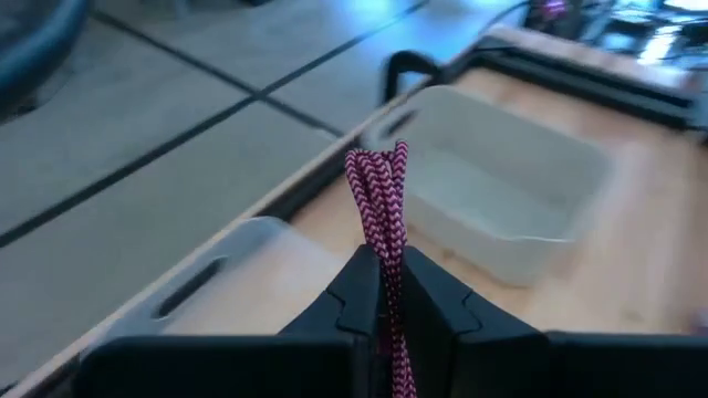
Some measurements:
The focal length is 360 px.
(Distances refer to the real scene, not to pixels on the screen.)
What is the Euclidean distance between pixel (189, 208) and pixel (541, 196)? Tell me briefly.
Estimated: 60.2in.
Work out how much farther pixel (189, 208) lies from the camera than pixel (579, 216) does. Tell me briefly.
Roughly 49.7in farther from the camera.
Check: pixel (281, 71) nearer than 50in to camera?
no
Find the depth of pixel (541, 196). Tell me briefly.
Somewhere near 15.1in.
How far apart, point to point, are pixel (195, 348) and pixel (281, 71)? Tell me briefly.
About 100.6in apart.
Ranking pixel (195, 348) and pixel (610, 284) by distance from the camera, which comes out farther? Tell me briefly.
That would be pixel (610, 284).
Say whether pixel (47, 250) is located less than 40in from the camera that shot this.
no
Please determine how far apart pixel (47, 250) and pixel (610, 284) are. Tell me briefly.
Approximately 74.4in.
